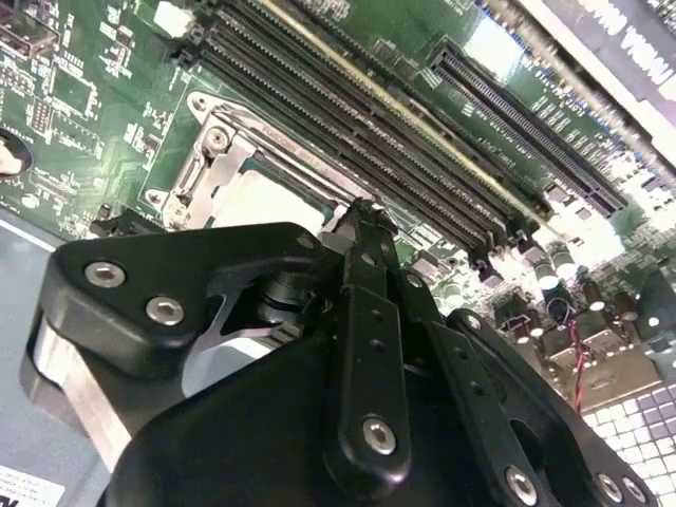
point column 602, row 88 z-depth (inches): 2.9
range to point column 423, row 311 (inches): 4.3
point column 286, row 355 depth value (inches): 3.1
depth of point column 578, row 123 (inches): 5.6
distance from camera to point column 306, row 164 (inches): 6.6
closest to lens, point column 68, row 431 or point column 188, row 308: point column 188, row 308
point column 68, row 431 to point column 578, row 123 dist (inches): 9.2
